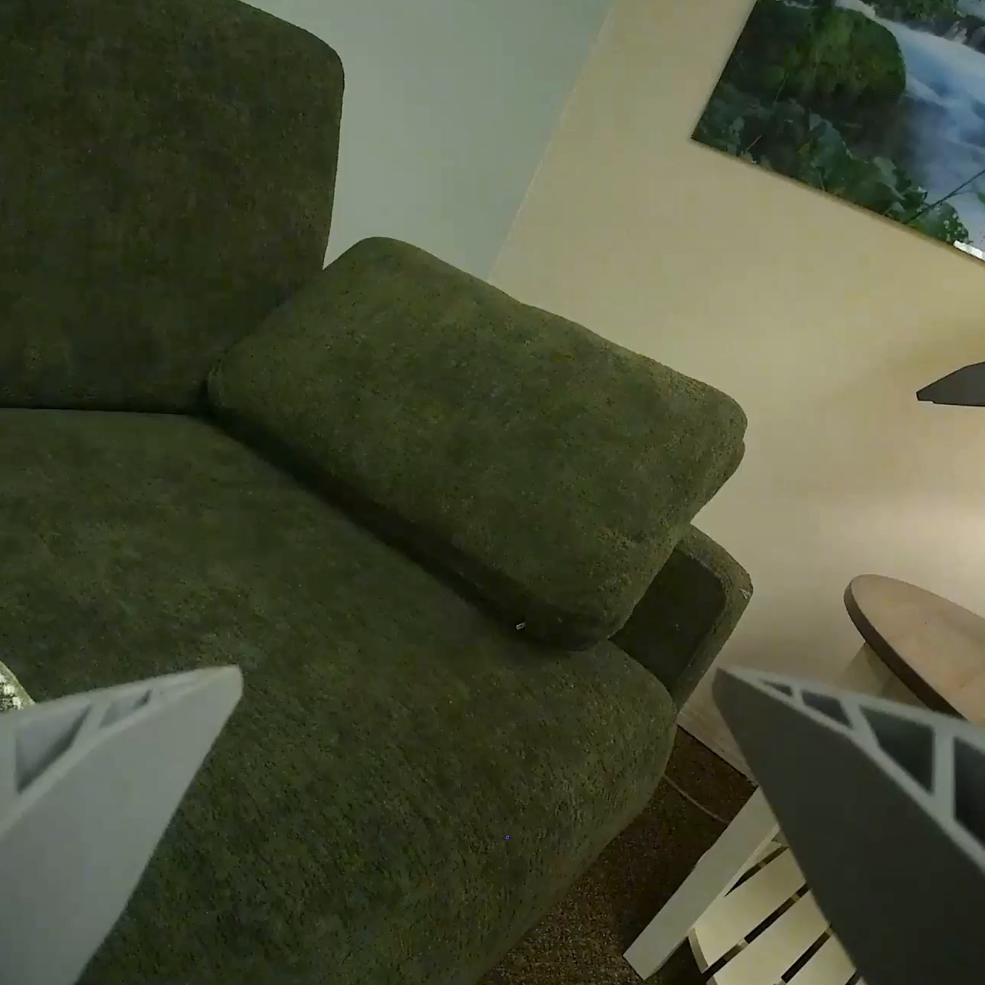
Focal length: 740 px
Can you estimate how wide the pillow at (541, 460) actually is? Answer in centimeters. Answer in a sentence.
The pillow at (541, 460) measures 25.8 cm across.
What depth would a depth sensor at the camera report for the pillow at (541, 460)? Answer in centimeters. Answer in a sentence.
The camera is separated from the pillow at (541, 460) by 61.4 cm.
